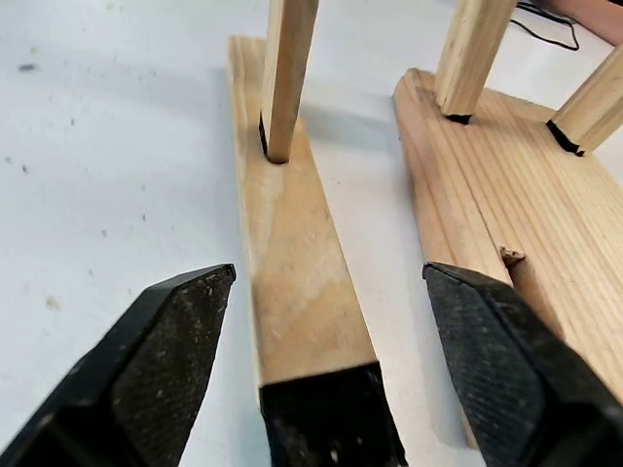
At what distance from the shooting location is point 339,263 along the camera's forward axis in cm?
10.9

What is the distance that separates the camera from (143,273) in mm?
106

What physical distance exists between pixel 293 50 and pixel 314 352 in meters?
0.10

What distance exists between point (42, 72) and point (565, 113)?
319mm

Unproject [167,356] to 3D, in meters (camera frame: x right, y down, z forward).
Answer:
(-0.032, 0.022, 0.062)

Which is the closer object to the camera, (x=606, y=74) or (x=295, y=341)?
(x=295, y=341)

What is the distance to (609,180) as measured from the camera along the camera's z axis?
0.624 feet

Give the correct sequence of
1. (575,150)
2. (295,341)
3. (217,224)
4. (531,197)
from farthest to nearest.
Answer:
(575,150) → (531,197) → (217,224) → (295,341)

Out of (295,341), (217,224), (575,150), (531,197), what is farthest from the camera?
(575,150)

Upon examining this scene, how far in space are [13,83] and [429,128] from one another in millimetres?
220

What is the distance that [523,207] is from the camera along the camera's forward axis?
0.15 metres

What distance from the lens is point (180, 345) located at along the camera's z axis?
0.220 feet

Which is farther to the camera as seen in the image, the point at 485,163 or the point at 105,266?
the point at 485,163

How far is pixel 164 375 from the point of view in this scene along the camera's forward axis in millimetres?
61

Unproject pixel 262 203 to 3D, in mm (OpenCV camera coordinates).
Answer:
(-24, -20, 117)

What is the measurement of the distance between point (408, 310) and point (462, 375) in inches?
1.92

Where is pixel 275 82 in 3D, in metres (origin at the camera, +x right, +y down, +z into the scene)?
(-0.017, -0.064, 0.111)

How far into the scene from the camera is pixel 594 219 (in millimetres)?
158

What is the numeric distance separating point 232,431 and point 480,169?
0.17 meters

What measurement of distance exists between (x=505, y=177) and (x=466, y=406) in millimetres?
133

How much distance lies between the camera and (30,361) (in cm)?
8.4

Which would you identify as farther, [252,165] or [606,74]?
[606,74]

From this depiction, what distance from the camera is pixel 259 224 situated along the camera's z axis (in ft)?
0.37
